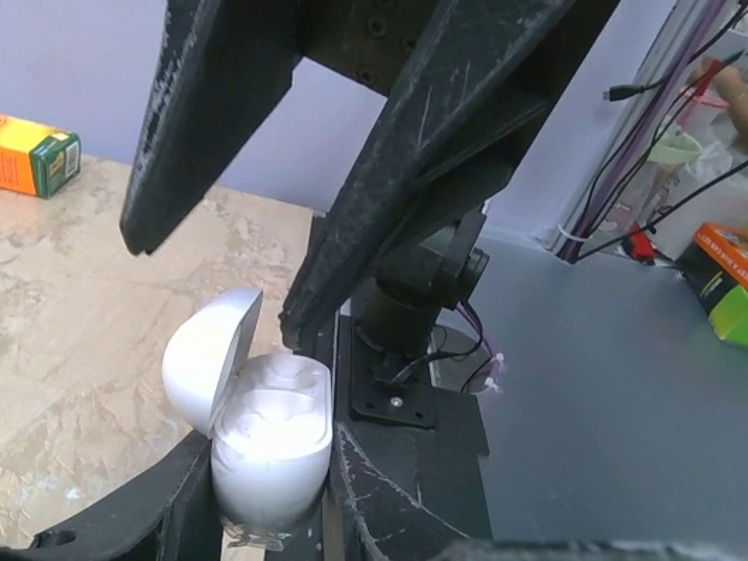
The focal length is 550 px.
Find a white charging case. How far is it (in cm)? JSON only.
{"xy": [262, 409], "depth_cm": 11.6}
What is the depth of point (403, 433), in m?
0.427
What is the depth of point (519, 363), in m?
0.524
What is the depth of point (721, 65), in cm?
59.2
